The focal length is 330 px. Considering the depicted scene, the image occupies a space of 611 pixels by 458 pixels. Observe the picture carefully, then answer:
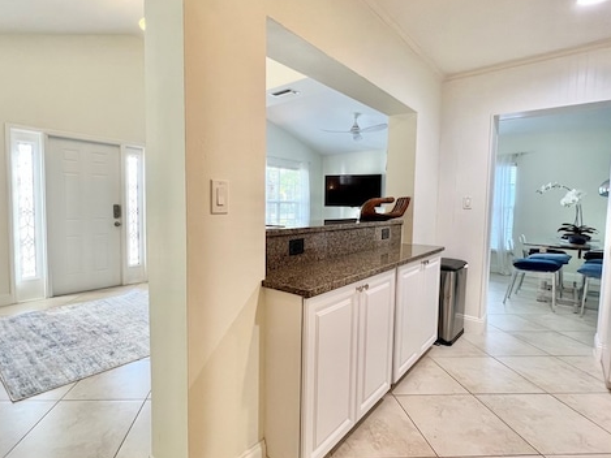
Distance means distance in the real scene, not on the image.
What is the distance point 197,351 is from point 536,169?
6496mm

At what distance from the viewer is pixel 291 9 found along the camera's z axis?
4.89 ft

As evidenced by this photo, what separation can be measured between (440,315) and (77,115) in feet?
15.0

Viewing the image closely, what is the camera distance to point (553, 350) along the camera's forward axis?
10.0ft

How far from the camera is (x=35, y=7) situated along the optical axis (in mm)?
2830

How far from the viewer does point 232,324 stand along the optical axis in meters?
1.29

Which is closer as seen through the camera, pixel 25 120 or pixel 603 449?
pixel 603 449

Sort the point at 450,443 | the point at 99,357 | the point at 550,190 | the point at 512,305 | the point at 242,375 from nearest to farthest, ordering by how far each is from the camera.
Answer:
the point at 242,375, the point at 450,443, the point at 99,357, the point at 512,305, the point at 550,190

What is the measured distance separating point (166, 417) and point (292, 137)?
659cm

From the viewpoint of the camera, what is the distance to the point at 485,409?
212cm

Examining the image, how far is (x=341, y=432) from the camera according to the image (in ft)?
5.20

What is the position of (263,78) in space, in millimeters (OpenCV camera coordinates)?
(-182, -622, 1353)

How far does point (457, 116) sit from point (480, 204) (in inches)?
35.1

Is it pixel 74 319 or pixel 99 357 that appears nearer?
pixel 99 357

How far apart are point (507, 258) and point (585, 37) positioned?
14.0 feet

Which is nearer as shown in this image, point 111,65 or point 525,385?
point 525,385

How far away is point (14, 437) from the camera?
4.97ft

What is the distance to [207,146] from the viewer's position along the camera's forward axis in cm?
114

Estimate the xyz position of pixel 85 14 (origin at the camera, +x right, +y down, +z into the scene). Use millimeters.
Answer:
(-2340, -2269, 3209)

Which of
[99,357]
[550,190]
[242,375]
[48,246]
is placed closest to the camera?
[242,375]

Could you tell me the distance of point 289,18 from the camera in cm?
149

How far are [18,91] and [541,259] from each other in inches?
251

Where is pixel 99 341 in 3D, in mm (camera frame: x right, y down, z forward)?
(-1752, 952, 2634)
